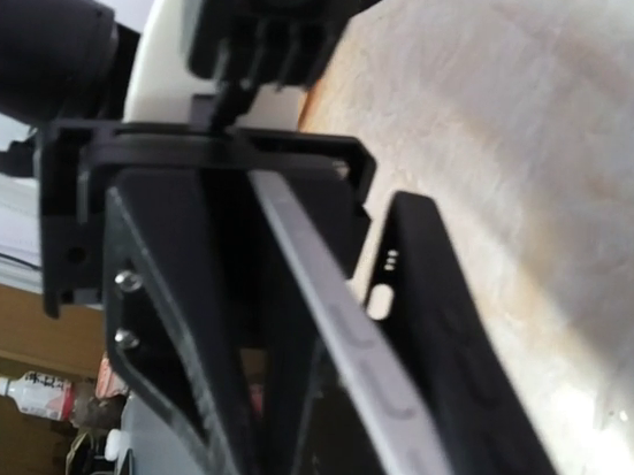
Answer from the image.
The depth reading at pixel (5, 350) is 63.5 inches.
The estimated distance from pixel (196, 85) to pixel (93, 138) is 1.3 inches.
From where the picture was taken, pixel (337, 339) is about 3.3 inches away.
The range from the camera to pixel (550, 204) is 8.9 inches.
